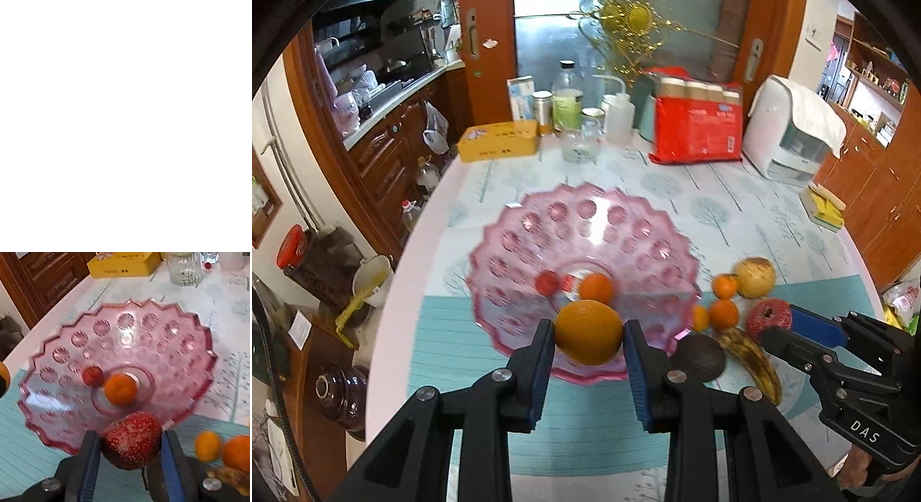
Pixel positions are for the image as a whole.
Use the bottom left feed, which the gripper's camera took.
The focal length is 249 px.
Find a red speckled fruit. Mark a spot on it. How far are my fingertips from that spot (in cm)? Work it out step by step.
Where the fingertips would meet: at (132, 440), depth ≈ 12.9 cm
Red speckled fruit: at (130, 440), depth ≈ 11.4 cm
Forward = object depth - fingertip depth = 11.4 - 12.9 = -1.5 cm
Right of the fingertips ≈ -0.1 cm
Down from the fingertips ≈ -0.5 cm
Straight-line distance = √(forward² + right² + down²) = √((-1.5)² + (-0.1)² + (-0.5)²) = 1.6 cm
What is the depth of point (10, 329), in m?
1.448
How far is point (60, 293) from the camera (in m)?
1.540
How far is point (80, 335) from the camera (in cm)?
42.1
